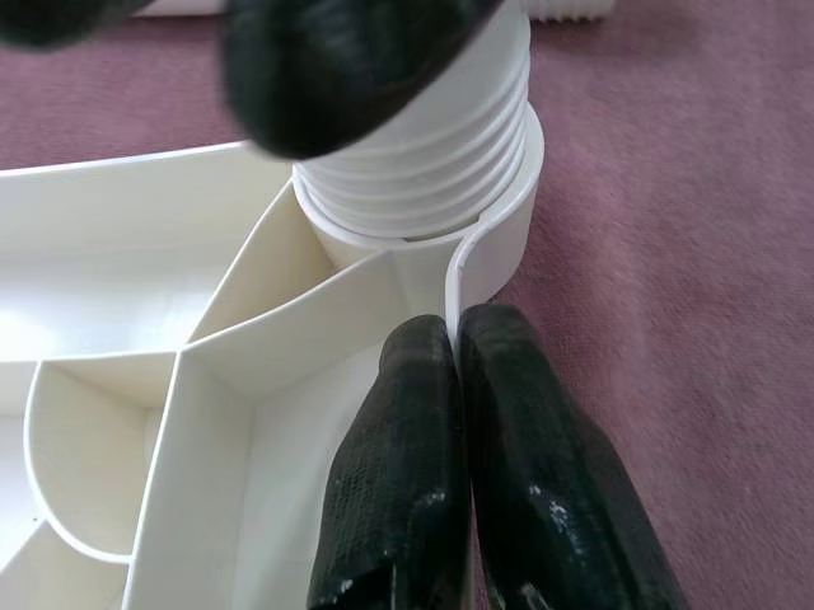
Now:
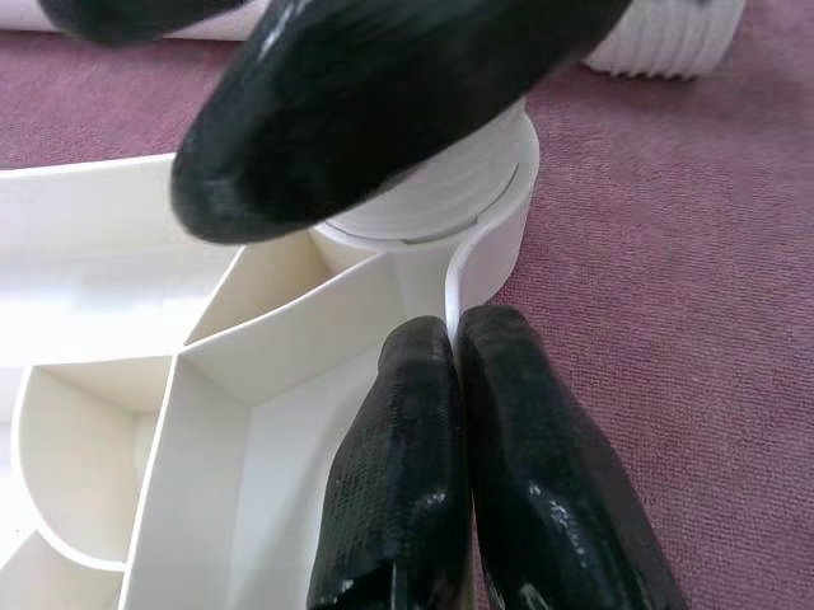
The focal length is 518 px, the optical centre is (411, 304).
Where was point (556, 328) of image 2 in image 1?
hidden
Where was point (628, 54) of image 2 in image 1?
out of view
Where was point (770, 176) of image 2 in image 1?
[667, 106]
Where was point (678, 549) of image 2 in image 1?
hidden
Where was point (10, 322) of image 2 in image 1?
out of view
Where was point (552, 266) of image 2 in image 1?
hidden
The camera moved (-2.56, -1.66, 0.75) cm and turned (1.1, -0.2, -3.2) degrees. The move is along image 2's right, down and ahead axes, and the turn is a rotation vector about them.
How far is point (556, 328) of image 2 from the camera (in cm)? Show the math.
Match in image 1: hidden, so can't triangulate
Estimated depth ≈ 14.9 cm
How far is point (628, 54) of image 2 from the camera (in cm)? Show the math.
Match in image 1: out of view, so can't triangulate
Estimated depth ≈ 18.9 cm
